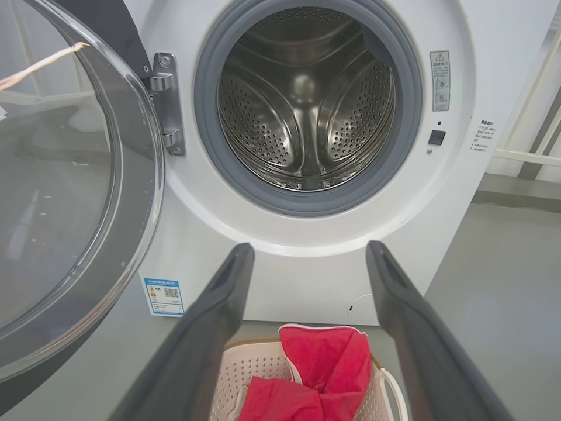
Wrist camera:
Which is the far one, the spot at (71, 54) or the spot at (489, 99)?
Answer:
the spot at (489, 99)
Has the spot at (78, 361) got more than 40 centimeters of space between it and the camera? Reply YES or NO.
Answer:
YES
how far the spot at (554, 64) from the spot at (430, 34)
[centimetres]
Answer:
129.4 centimeters
